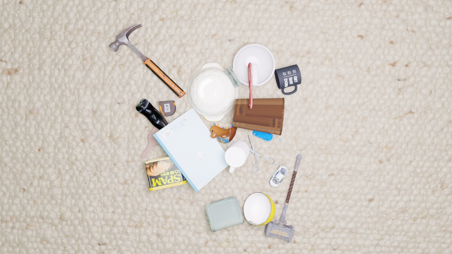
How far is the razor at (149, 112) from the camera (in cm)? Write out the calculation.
Opposite edges: (139, 102), (164, 126)
True span across the view ~ 12.4 cm
Span in pixels = sqrt((164 - 139)**2 + (126 - 102)**2) = 35 px
Focal length ~ 320 px
Depth = focal length * true span / span in pixels = 320 * 12.4 / 35 = 113.4 cm
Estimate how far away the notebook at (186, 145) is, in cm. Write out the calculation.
Opposite edges: (172, 121), (214, 177)
True span across the view ~ 25.1 cm
Span in pixels = sqrt((214 - 172)**2 + (177 - 121)**2) = 70 px
Depth = focal length * true span / span in pixels = 320 * 25.1 / 70 = 114.7 cm
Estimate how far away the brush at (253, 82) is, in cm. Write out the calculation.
Opposite edges: (251, 62), (251, 108)
True span across the view ~ 15.7 cm
Span in pixels = 108 - 62 = 46 px
Depth = focal length * true span / span in pixels = 320 * 15.7 / 46 = 109.2 cm
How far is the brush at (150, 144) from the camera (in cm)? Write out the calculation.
Opposite edges: (156, 127), (144, 158)
True span across the view ~ 12.2 cm
Span in pixels = sqrt((156 - 144)**2 + (158 - 127)**2) = 33 px
Depth = focal length * true span / span in pixels = 320 * 12.2 / 33 = 118.3 cm
